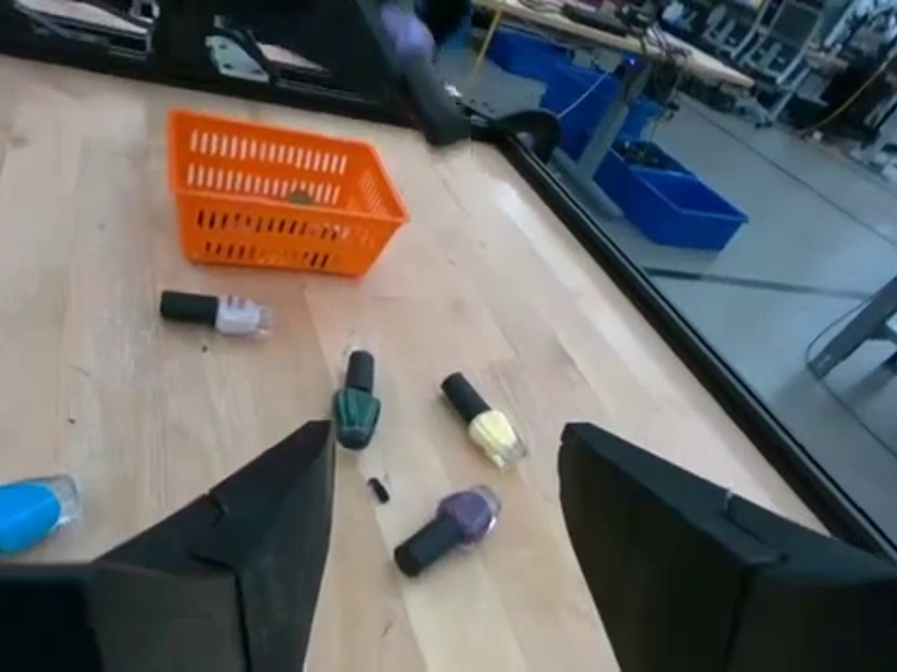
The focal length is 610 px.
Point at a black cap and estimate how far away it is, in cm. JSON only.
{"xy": [191, 308], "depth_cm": 33.6}
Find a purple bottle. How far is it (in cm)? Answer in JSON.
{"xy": [462, 523], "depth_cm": 27.8}
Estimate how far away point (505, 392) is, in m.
0.39
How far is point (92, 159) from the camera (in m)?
0.44
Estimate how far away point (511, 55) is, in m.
3.60
